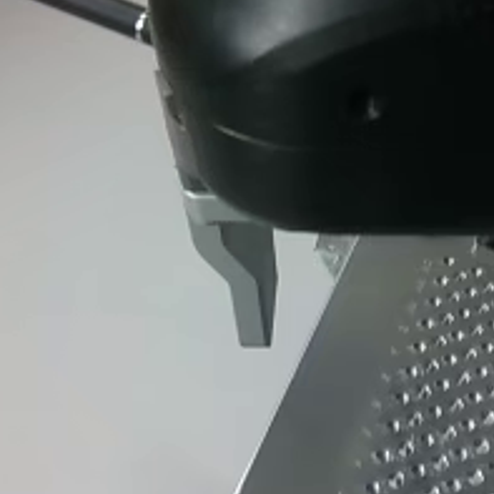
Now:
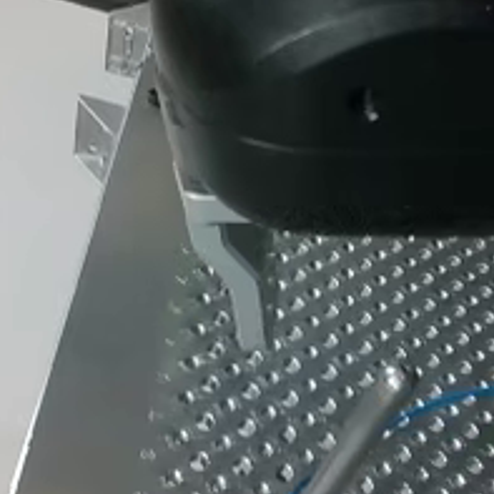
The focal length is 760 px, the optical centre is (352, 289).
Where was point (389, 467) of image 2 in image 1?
out of view
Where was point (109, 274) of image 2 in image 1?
[324, 362]
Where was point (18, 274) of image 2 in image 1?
[251, 349]
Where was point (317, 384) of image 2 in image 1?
out of view
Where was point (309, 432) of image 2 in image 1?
out of view
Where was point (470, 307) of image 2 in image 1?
out of view
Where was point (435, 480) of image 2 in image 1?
out of view
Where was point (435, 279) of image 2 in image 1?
out of view
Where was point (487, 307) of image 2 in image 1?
out of view
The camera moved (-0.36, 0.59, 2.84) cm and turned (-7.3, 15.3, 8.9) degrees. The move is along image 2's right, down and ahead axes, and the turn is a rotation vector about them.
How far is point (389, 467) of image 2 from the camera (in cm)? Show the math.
Same point in image 1: out of view, so can't triangulate
Estimated depth ≈ 38.0 cm
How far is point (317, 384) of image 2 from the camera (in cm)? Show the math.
Same point in image 1: out of view, so can't triangulate
Estimated depth ≈ 39.4 cm
